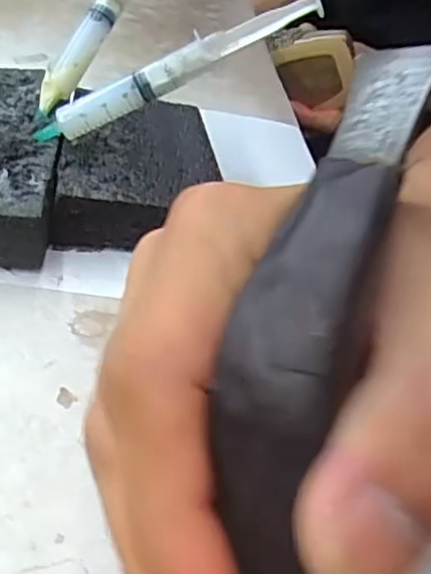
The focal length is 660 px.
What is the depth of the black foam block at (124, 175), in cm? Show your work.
Edges: (57, 175), (221, 175)
Physical span ≈ 8.8 cm
Apparent span = 221 - 57 = 164 px
Depth = focal length · physical span / apparent span = 660 · 8.8 / 164 = 35.4 cm
